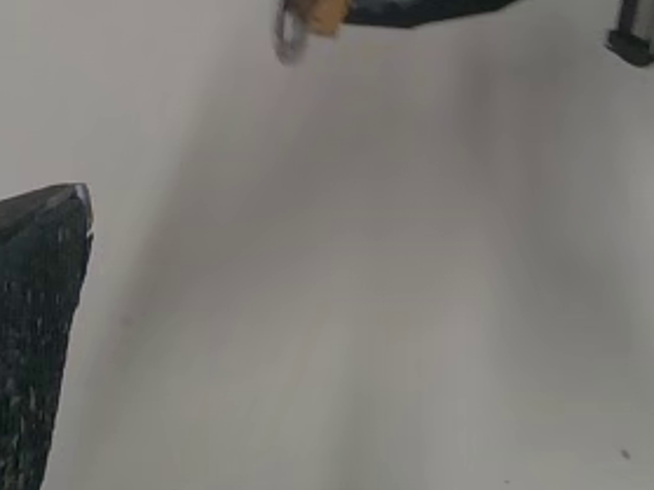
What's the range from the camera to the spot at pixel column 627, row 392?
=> It's 24.1 centimetres away.
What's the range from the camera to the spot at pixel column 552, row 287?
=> It's 25.9 centimetres away.
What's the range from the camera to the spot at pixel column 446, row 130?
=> It's 29.1 centimetres away.
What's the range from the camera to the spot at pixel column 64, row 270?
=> It's 9.6 centimetres away.
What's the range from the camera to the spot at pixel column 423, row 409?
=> It's 22.7 centimetres away.
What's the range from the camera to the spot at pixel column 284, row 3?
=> It's 15.3 centimetres away.
